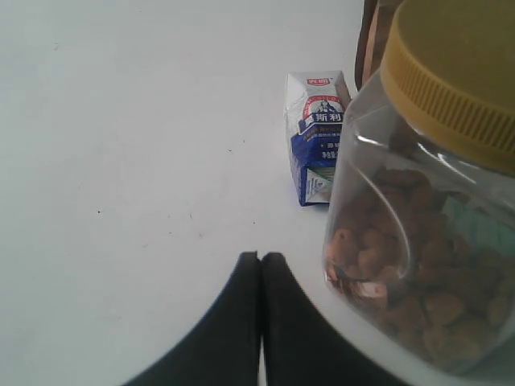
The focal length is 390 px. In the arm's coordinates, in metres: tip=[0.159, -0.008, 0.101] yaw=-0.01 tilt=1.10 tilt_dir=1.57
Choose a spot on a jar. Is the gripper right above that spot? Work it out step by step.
Jar: pixel (418, 266)
Where the gripper would land: (259, 384)
Gap right in the image ≈ 0.062 m
Gap up in the image ≈ 0.023 m
Image right, in the arm's axes = (cos(yaw), sin(yaw)) = (cos(-0.01), sin(-0.01)) = (1.000, -0.010)
Image up, in the arm's axes = (-sin(yaw), cos(yaw)) = (0.010, 1.000)
Move = gap right × image right + gap up × image up = 0.062 × (1.000, -0.010) + 0.023 × (0.010, 1.000) = (0.062, 0.022) m
Goal = tip + move = (0.159, -0.008) + (0.062, 0.022) = (0.221, 0.014) m
Distance to move = √(0.062² + 0.022²) = 0.066 m
Lined up (within 0.02 m)? 0.066 ≥ 0.02, so no
